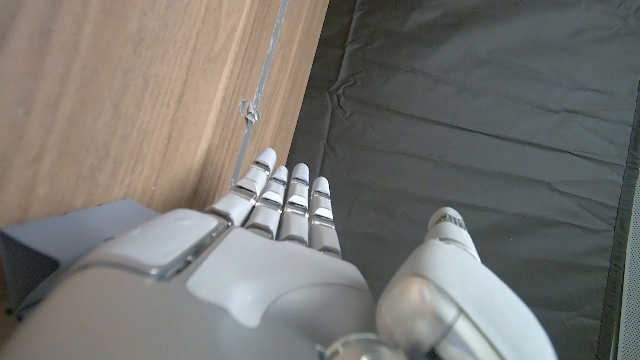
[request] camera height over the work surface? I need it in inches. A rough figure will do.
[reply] The lens's height over the work surface is 4 inches.
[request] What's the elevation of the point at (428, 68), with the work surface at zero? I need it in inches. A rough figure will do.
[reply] Measured up from the work surface, the point at (428, 68) is at 11 inches.
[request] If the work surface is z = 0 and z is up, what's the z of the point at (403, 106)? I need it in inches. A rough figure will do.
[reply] Relative to the work surface, the height of the point at (403, 106) is 10 inches.
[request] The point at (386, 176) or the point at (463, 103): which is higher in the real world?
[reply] The one that's higher is the point at (463, 103).
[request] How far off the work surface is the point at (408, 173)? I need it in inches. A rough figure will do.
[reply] Measured up from the work surface, the point at (408, 173) is at 12 inches.
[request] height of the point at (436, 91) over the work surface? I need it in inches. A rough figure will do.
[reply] Relative to the work surface, the height of the point at (436, 91) is 13 inches.
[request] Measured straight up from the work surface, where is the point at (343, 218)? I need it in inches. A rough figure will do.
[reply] The point at (343, 218) is 6 inches above the work surface.
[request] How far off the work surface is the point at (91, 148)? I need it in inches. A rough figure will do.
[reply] The point at (91, 148) is 0 inches above the work surface.
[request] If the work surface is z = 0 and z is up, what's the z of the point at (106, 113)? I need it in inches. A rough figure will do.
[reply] Relative to the work surface, the height of the point at (106, 113) is 0 inches.
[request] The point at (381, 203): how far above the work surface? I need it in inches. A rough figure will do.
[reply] The point at (381, 203) is 10 inches above the work surface.
